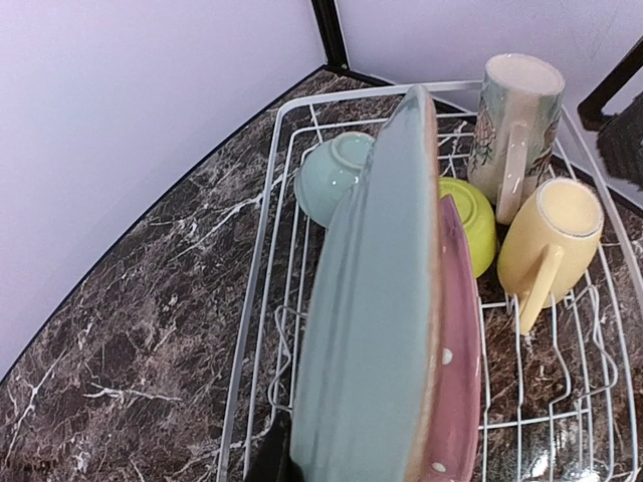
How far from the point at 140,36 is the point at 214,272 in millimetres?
341

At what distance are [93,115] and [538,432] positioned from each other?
633mm

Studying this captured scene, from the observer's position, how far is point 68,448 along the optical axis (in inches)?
12.77

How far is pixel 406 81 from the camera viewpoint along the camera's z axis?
0.56 m

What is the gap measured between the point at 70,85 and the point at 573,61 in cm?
64.6

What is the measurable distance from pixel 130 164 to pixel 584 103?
1.781 feet

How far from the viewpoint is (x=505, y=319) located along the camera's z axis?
296 mm

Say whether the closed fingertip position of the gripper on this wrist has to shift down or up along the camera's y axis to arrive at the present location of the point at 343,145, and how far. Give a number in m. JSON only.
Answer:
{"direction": "up", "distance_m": 0.150}

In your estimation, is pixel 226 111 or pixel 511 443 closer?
pixel 511 443

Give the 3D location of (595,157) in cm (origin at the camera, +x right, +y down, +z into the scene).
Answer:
(40.2, -12.1, 36.5)

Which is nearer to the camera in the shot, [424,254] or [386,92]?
[424,254]

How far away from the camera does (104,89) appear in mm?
381

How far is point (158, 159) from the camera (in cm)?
49.8

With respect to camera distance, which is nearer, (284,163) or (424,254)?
(424,254)

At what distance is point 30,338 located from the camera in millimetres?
452

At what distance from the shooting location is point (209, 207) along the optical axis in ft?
1.54

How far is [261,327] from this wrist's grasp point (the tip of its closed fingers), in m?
0.27

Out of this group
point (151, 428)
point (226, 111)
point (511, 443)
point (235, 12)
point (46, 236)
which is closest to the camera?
point (511, 443)

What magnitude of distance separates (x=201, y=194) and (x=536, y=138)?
434 millimetres

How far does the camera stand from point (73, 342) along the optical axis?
0.41 metres

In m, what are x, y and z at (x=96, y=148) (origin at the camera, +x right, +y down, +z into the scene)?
(-0.309, -0.135, 0.415)

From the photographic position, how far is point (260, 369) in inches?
13.16

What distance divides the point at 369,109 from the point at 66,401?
0.62 m

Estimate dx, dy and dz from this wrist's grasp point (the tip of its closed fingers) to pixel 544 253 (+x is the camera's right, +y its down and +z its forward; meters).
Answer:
(0.164, -0.046, 0.117)

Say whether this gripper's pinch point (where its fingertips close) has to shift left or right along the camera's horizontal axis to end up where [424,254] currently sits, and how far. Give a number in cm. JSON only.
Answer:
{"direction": "right", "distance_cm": 1.8}

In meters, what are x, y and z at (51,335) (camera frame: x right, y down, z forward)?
(-0.418, 0.150, 0.428)

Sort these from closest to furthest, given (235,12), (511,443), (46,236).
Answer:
(511,443), (46,236), (235,12)
